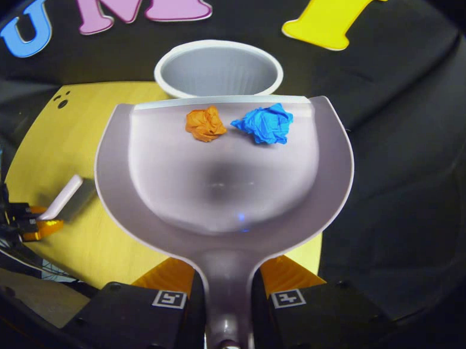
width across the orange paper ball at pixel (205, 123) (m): 0.03
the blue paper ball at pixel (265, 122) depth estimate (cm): 16
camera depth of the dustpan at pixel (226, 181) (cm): 17
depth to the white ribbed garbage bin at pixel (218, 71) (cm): 42
